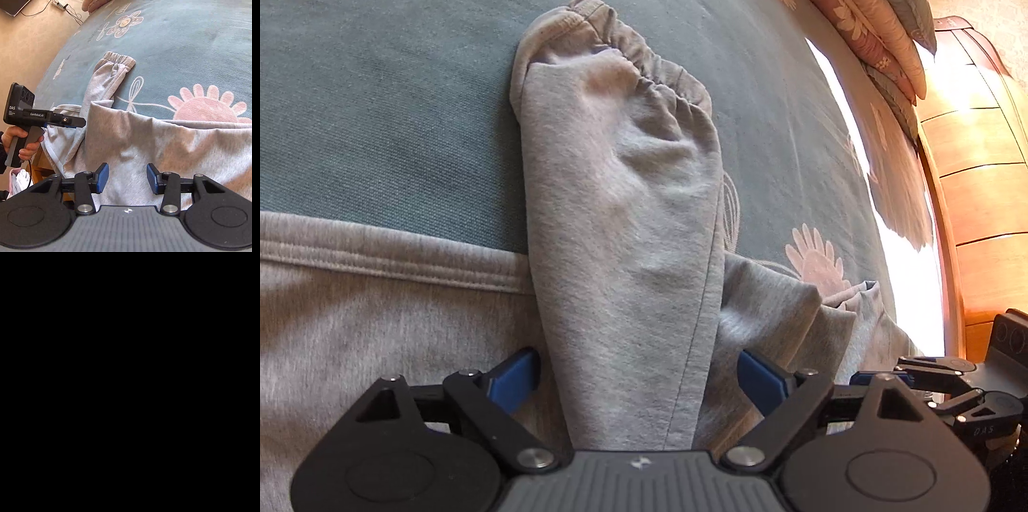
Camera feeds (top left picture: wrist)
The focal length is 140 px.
Q: whats closer to the camera the spot at pixel <204, 84> or the grey sweatshirt seen at <191, 147>
A: The grey sweatshirt seen at <191, 147>
Q: Estimate, in the real 3D scene, the distance from the spot at pixel <204, 84> to the teal flowered cover seen at <191, 48>. Report lengths in cm.
A: 8.3 cm
Q: Determine whether the teal flowered cover seen at <191, 48> or the spot at pixel <28, 49> is closer to the camera.
A: The teal flowered cover seen at <191, 48>
Q: Which is farther away in this picture, the spot at pixel <151, 90> or the spot at pixel <163, 16>?
A: The spot at pixel <163, 16>
Q: How far from the camera would you say the spot at pixel <39, 70> is? Report lengths in cm.
A: 134.4 cm
Q: camera to the spot at pixel <55, 35> distance pls
Report lengths in cm.
A: 130.2 cm
Q: Less than 13 cm between the lens and the spot at pixel <37, 121>? Write 1 for yes and 0 for no.
A: 0
Q: For the log: distance between the grey sweatshirt seen at <191, 147> and the spot at pixel <55, 35>? Report lengths in cm.
A: 182.3 cm
